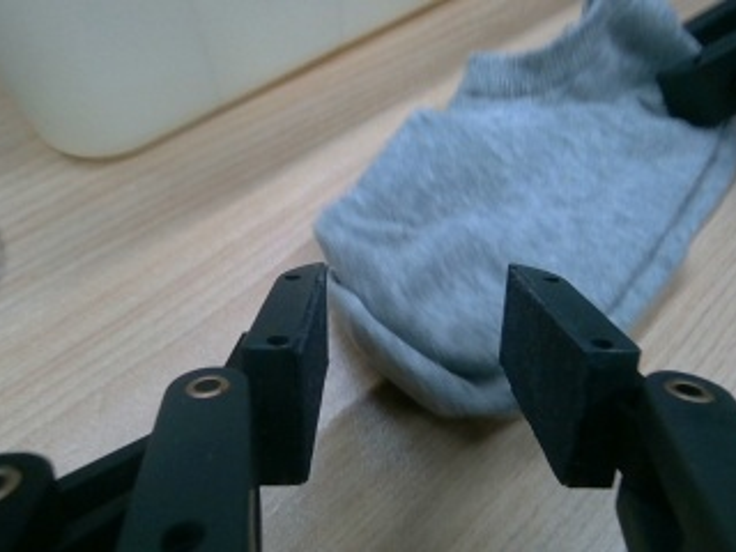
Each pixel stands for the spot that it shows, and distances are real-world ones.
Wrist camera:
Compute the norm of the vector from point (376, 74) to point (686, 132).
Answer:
4.5 in
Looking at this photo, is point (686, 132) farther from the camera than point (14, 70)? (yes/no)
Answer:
yes
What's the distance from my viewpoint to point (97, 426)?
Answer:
4.6 in
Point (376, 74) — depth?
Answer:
7.8 in
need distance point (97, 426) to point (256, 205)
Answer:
3.0 in
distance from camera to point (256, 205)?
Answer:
6.3 in
